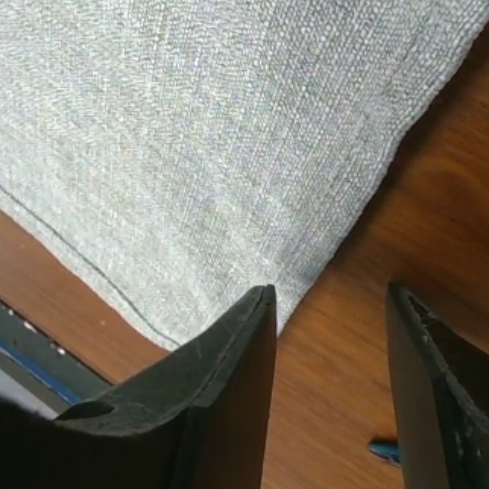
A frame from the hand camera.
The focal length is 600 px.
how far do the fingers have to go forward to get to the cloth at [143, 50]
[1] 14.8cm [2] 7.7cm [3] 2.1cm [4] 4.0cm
[4] 4.0cm
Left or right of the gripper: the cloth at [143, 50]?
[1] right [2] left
[2] left
